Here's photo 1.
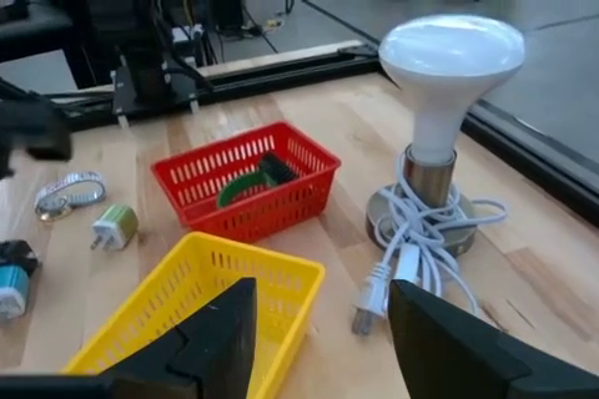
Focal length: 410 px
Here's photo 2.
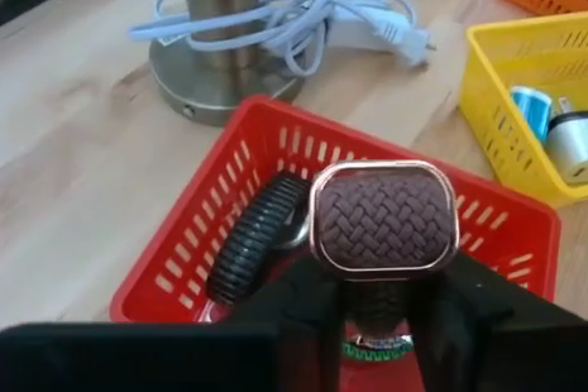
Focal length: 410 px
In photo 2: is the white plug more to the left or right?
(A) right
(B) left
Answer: A
